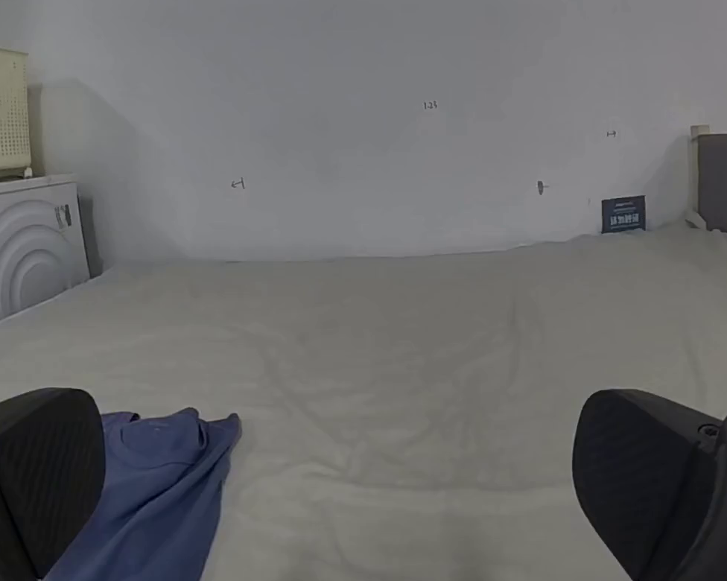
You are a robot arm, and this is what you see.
Query: Give the 3D distance separating the surface at (141, 421) and the surface at (144, 261). (Unit: cm)
Result: 113.7 centimetres
Query: need distance the surface at (245, 278) to the surface at (313, 168)
(Unit: cm)
Result: 42.2 centimetres
Query: Can you tell if the surface at (650, 7) is more than 40 centimetres away from the camera? (Y/N)
Result: Y
Query: Estimate the distance between the camera and the surface at (144, 261). (Unit: cm)
Result: 143.3 centimetres
